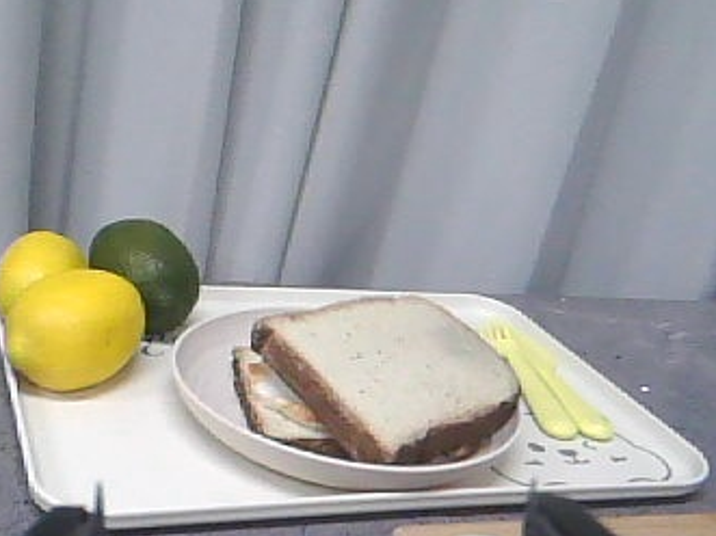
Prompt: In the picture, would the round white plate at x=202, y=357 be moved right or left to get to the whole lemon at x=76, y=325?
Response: Left

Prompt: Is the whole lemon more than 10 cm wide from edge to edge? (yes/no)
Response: No

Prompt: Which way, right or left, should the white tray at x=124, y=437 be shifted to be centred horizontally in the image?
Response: Right

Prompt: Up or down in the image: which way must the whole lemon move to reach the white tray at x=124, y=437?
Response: Down

